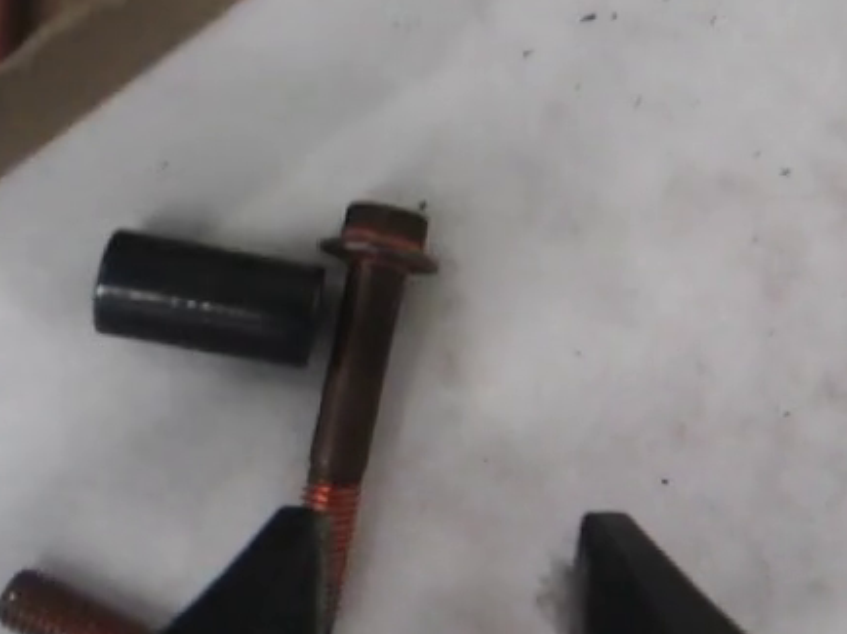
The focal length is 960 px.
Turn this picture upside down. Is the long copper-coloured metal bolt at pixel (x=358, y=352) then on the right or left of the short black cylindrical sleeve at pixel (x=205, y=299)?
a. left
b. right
a
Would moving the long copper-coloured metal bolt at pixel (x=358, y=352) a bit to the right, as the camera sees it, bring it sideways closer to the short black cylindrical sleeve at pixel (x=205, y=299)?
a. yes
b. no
b
